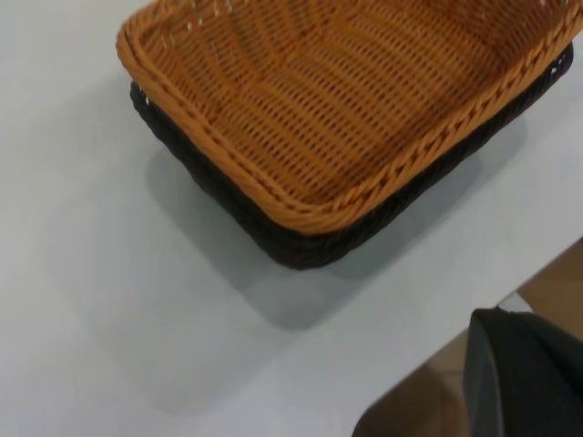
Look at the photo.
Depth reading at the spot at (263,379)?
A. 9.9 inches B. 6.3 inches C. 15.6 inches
C
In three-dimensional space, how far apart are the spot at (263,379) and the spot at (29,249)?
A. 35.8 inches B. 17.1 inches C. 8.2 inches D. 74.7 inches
C
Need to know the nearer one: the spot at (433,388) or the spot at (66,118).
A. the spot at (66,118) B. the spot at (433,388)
B
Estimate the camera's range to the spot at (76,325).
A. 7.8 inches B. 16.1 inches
B
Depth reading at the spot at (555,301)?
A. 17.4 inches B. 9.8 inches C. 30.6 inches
A
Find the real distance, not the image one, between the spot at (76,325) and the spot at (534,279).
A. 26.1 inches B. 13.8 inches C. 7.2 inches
B
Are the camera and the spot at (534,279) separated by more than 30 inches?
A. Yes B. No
B
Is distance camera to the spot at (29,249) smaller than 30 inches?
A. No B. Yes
B
